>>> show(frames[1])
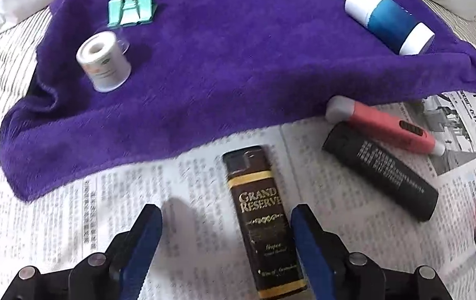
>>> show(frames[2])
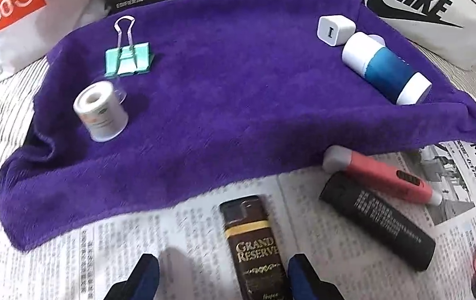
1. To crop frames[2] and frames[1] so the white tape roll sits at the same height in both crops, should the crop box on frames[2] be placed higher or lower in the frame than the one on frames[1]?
lower
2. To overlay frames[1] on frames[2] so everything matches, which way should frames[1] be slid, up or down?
down
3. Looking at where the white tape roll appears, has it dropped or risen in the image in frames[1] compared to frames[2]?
risen
